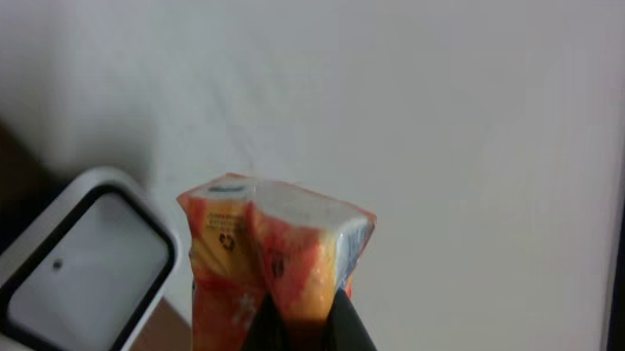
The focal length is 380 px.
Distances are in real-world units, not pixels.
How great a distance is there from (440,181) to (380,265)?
0.276 feet

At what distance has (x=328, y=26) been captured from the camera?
0.625 ft

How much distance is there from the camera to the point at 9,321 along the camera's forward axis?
0.157 m

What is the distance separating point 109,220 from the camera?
19.9cm

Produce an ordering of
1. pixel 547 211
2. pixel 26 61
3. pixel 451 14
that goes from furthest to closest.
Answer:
pixel 547 211 > pixel 26 61 > pixel 451 14

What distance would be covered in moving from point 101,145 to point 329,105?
15.0cm

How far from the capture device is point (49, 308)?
0.172 meters

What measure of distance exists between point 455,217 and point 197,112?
17.9 centimetres

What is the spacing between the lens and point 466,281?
29.1 cm

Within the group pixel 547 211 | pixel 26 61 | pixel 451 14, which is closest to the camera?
pixel 451 14

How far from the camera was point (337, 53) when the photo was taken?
198 mm

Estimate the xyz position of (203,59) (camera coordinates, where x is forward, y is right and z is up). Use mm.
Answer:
(204, -59, 63)

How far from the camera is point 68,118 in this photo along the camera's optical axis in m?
0.231

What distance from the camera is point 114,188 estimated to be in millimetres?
206

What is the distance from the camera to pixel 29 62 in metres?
0.210

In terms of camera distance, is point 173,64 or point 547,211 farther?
point 547,211

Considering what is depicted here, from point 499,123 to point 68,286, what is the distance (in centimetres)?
24.4

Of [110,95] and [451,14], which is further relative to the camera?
[110,95]

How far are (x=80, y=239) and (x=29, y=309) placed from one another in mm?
37

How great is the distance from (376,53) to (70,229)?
178mm

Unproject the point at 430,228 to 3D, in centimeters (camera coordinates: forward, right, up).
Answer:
(26.3, 8.0, -3.7)

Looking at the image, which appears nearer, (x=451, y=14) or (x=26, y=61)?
(x=451, y=14)

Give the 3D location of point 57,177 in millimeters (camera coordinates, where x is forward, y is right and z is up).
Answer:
(259, -180, -1)
